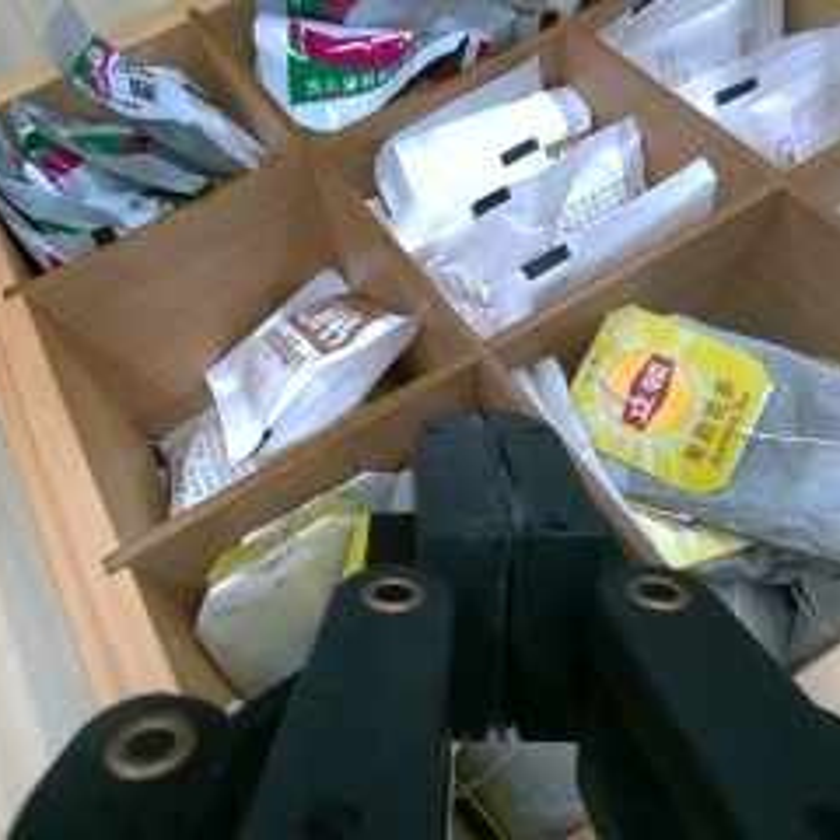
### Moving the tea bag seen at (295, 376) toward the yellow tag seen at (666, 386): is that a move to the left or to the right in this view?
Right.

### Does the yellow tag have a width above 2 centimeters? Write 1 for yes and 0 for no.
1

